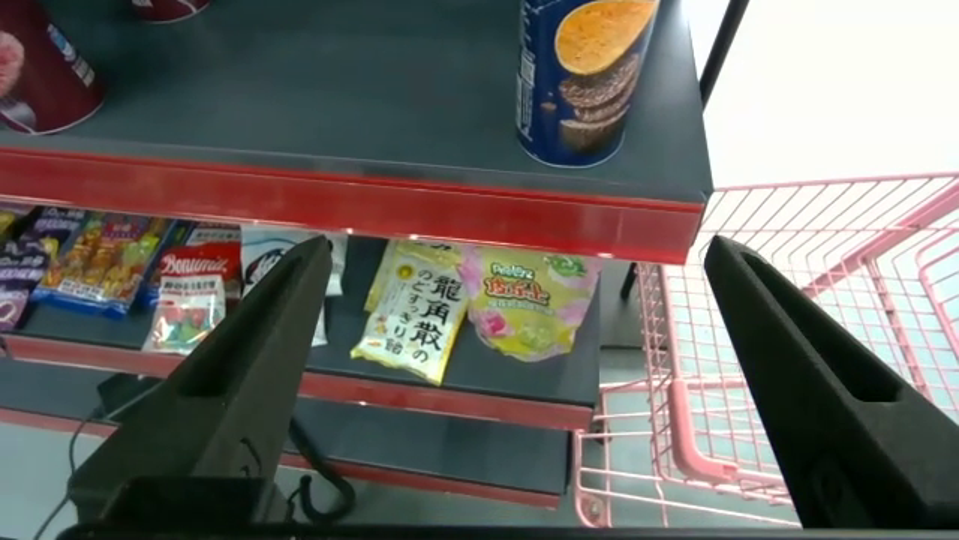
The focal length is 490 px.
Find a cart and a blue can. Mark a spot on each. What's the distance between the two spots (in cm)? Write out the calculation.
Cart: at (880, 249), depth ≈ 64.5 cm
Blue can: at (585, 36), depth ≈ 21.3 cm
Difference across the image ≈ 49.8 cm
Depth difference = 64.5 - 21.3 = 43.2 cm
Straight-line distance = sqrt(difference across the image^2 + depth difference^2) = sqrt(49.8^2 + 43.2^2) = 65.9 cm
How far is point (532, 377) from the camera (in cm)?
65.7
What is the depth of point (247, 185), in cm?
30.6
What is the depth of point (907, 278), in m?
0.630
